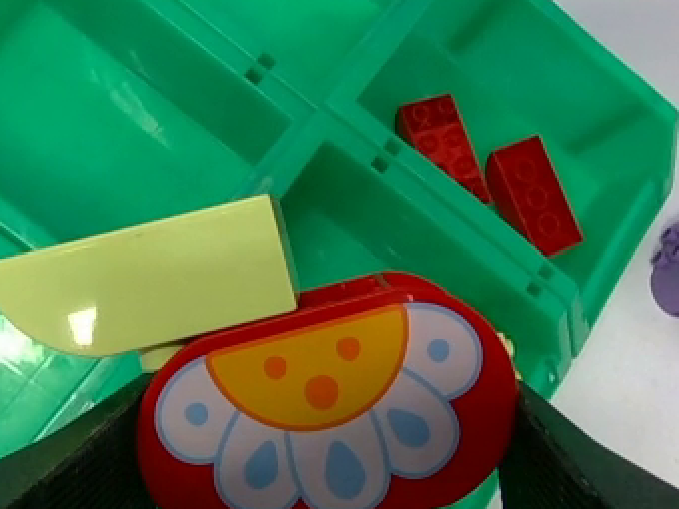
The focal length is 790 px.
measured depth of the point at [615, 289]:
45 cm
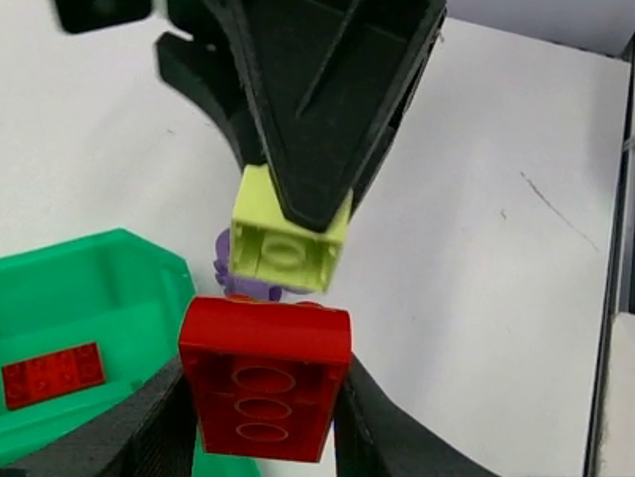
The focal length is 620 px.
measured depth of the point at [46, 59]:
63 cm
